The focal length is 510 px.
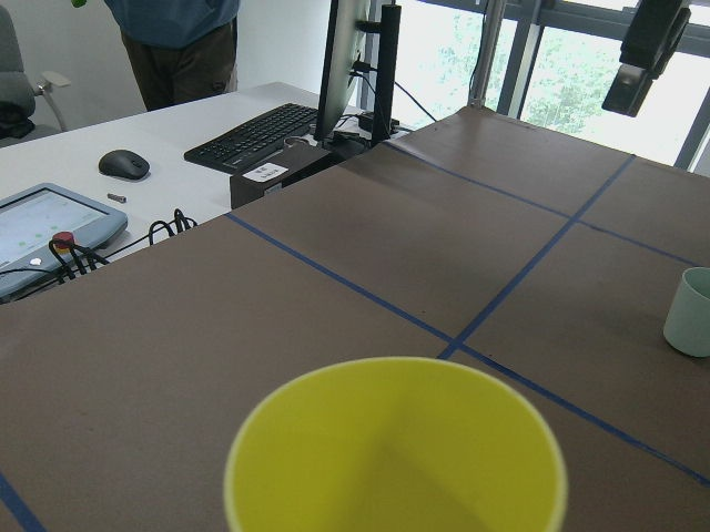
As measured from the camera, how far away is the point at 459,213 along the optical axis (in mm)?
827

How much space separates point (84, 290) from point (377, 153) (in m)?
0.585

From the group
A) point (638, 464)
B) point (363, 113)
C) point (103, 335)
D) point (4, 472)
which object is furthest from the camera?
point (363, 113)

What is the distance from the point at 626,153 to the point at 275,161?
2.443 ft

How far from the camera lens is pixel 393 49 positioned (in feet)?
3.485

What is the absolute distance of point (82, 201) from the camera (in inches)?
34.92

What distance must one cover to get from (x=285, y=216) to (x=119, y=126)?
0.704 m

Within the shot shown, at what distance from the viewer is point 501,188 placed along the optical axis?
2.988 feet

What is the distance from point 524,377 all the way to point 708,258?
1.459 ft

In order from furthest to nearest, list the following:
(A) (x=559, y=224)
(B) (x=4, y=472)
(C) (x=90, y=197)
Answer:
(C) (x=90, y=197), (A) (x=559, y=224), (B) (x=4, y=472)

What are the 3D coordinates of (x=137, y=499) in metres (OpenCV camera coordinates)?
(-0.171, 0.181, 0.402)

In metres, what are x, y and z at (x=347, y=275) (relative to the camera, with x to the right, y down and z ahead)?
(-0.009, 0.009, 0.666)

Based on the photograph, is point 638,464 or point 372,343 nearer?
point 638,464

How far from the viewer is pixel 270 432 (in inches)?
6.13

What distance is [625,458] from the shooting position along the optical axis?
1.550 feet

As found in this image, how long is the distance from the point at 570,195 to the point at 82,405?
0.813 m

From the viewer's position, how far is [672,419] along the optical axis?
1.690ft

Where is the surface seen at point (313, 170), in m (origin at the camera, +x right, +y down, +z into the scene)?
(-0.082, -0.194, 1.015)

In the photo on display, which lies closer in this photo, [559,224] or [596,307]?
[596,307]

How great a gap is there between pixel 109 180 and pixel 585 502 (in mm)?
965

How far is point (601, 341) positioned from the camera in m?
0.601

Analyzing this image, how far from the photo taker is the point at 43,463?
41.9 cm

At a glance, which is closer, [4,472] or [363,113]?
[4,472]
